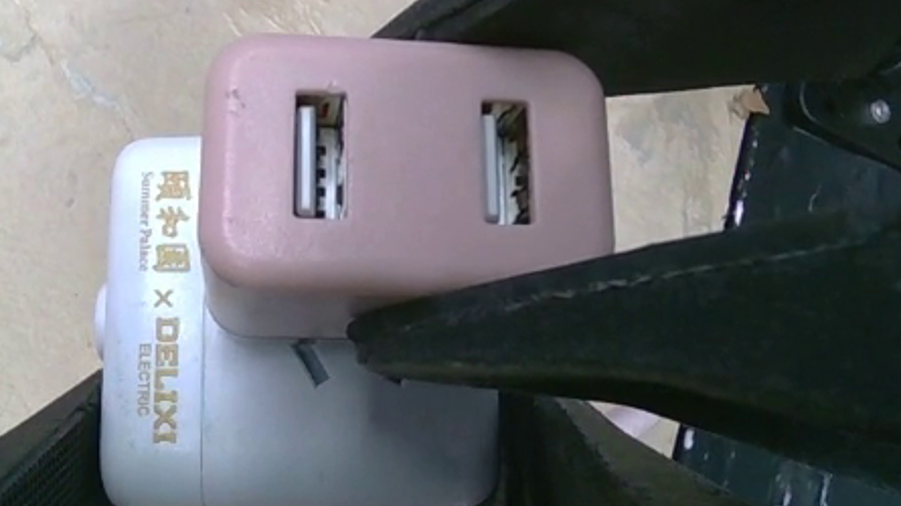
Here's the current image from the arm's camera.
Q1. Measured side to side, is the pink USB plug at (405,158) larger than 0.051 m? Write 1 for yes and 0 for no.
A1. 0

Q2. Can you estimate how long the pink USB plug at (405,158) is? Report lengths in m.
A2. 0.040 m

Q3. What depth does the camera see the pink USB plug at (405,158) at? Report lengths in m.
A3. 0.083 m

